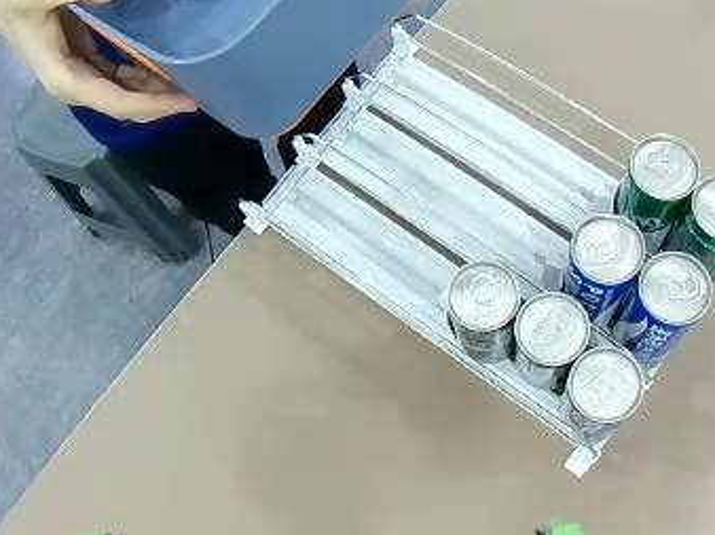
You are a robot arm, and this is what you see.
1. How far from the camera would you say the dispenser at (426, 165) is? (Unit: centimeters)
Its depth is about 69.3 cm.
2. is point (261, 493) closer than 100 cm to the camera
Yes.
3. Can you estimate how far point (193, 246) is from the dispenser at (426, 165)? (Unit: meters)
That's roughly 1.075 m.
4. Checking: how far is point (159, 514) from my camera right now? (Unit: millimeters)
Looks like 640 mm.
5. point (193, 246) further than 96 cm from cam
Yes.
